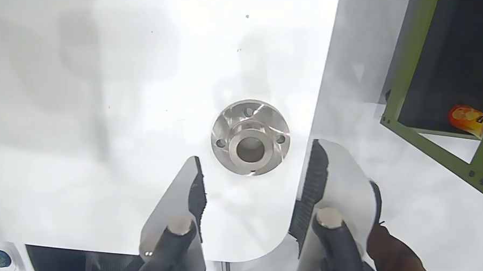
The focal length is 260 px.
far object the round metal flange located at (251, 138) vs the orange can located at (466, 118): orange can
